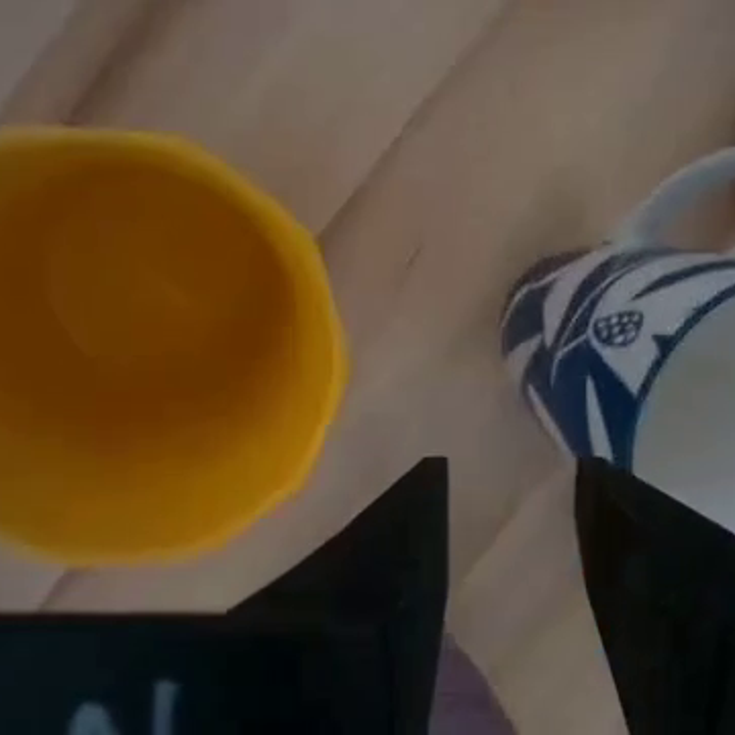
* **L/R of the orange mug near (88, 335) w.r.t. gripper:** Left.
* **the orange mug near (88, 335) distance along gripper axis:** 10.2 centimetres.
